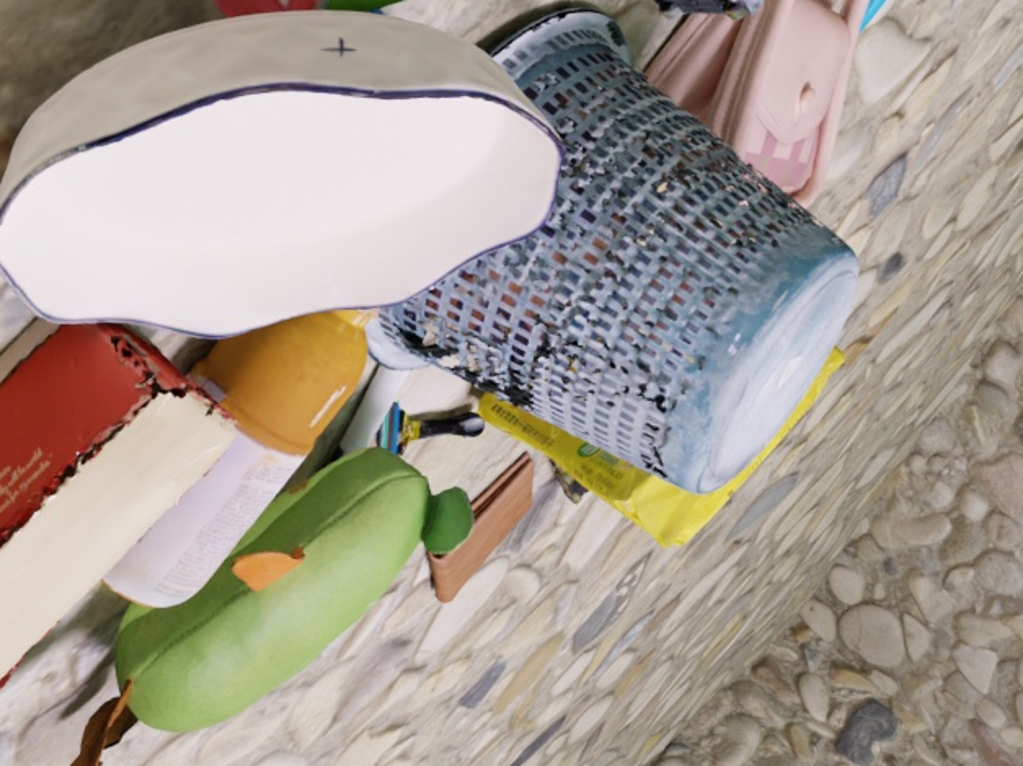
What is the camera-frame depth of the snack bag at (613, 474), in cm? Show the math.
Edge pixels: (478, 410), (842, 363)
True size parallel to the image plane ≈ 23.3 cm
Size in pixels = √((842 - 478)² + (410 - 363)²) = 367 px
Focal length ≈ 1500 px
Distance = focal length × true size / size in pixels = 1500 × 23.3 / 367 = 95.2 cm
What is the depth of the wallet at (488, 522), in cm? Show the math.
Edge pixels: (535, 466), (433, 588)
True size parallel to the image plane ≈ 12.7 cm
Size in pixels = √((535 - 433)² + (588 - 466)²) = 159 px
Distance = focal length × true size / size in pixels = 1500 × 12.7 / 159 = 119.8 cm
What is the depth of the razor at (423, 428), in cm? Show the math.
Edge pixels: (378, 428), (482, 433)
True size parallel to the image plane ≈ 6.7 cm
Size in pixels = √((482 - 378)² + (433 - 428)²) = 104 px
Distance = focal length × true size / size in pixels = 1500 × 6.7 / 104 = 96.6 cm
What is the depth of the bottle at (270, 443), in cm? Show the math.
Edge pixels: (340, 311), (129, 602)
True size parallel to the image plane ≈ 17.0 cm
Size in pixels = √((340 - 129)² + (602 - 311)²) = 359 px
Distance = focal length × true size / size in pixels = 1500 × 17.0 / 359 = 71.0 cm
